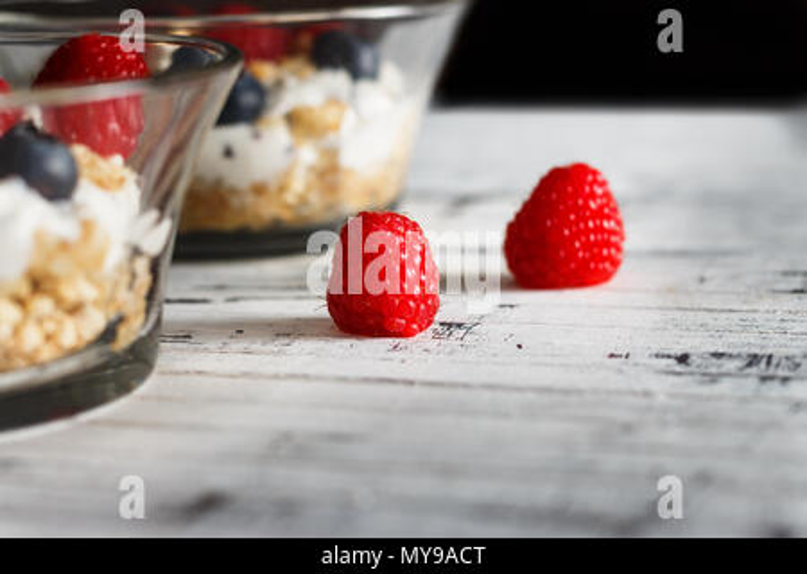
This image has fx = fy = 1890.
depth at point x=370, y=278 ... 0.355 m.
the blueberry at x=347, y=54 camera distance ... 0.405 m.
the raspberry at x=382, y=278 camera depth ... 0.355 m.
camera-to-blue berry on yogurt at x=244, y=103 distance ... 0.396 m.
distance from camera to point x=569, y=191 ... 0.386 m.
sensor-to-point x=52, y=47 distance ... 0.357 m.
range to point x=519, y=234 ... 0.389 m.
